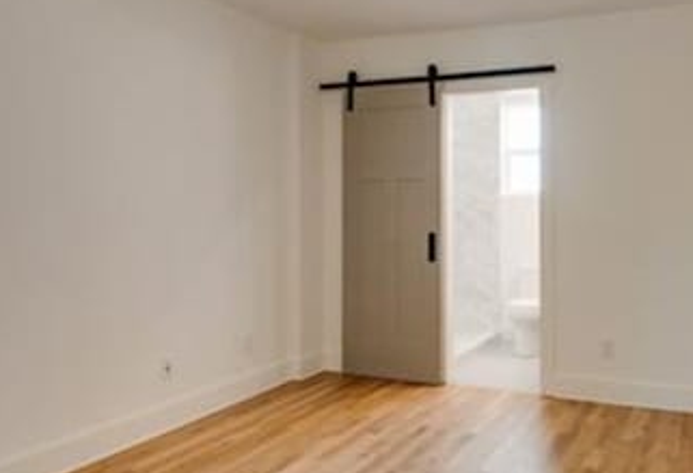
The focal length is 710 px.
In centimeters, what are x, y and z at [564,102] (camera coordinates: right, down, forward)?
(142, -87, 448)

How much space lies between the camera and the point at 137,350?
3959 millimetres

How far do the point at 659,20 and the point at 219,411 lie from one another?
360 centimetres

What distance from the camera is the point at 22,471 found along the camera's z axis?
3.35 m

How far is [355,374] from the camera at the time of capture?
17.5 feet

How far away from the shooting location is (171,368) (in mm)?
4172

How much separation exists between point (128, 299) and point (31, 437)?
801 millimetres

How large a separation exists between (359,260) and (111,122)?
2147 mm

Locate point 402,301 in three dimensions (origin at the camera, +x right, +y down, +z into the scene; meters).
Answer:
(0.42, 0.47, 5.14)

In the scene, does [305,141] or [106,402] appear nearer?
[106,402]

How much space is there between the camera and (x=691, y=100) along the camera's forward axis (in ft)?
13.4

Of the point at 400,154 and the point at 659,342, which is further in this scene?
the point at 400,154

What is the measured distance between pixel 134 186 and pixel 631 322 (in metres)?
3.01

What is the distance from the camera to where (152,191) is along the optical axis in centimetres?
402

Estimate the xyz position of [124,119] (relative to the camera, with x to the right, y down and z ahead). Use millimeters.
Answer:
(-1114, -597, 3843)

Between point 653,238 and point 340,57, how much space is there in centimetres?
261

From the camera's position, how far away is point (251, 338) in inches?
191

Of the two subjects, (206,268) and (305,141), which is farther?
(305,141)

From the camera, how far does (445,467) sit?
339cm

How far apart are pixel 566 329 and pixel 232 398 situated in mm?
2176

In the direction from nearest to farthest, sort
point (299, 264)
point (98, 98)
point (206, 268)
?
point (98, 98)
point (206, 268)
point (299, 264)

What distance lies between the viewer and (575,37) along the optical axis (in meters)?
4.44

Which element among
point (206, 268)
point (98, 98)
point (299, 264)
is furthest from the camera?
point (299, 264)
